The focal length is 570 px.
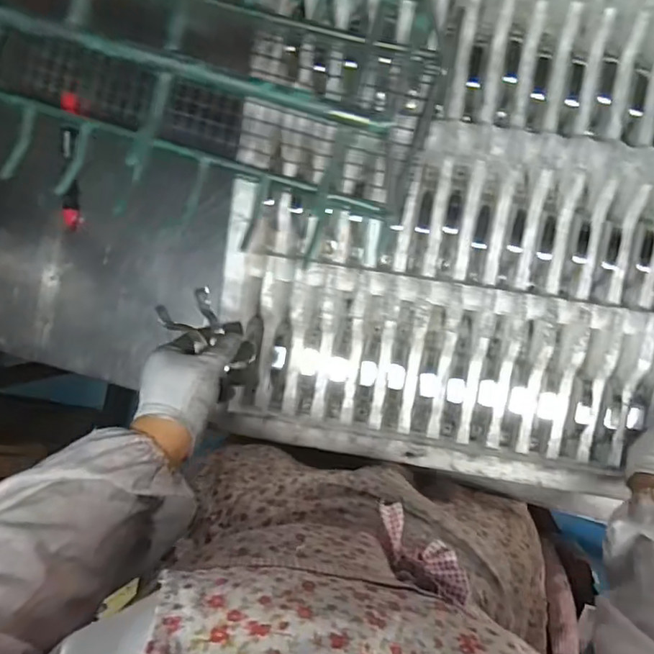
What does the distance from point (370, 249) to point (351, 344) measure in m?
0.11

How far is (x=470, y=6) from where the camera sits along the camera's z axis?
60.0cm

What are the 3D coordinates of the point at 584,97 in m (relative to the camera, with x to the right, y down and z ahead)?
(0.274, -0.240, 0.599)

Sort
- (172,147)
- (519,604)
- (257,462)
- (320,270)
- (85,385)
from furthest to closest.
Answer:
(85,385), (320,270), (257,462), (519,604), (172,147)

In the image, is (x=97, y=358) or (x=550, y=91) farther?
(x=97, y=358)

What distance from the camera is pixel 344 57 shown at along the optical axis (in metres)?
0.63

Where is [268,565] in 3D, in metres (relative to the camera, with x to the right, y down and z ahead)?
(-0.027, 0.113, 0.261)

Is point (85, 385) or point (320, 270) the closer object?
point (320, 270)

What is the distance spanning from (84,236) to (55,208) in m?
0.04

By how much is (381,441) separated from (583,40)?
0.47 metres

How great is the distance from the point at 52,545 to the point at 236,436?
0.952ft

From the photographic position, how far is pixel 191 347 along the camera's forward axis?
509 millimetres

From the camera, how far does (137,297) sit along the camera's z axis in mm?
744

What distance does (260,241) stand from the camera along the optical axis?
0.63m

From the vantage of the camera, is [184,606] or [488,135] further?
[488,135]

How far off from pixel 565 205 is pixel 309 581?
0.50 m

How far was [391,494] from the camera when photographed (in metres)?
0.47

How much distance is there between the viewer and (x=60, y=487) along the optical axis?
0.41m

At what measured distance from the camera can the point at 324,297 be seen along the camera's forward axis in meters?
0.62

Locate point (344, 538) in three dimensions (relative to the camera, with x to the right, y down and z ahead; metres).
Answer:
(0.013, 0.146, 0.378)

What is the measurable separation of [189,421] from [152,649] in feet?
0.85

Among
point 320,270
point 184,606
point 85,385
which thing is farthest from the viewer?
point 85,385

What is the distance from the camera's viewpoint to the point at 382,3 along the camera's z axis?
609 millimetres
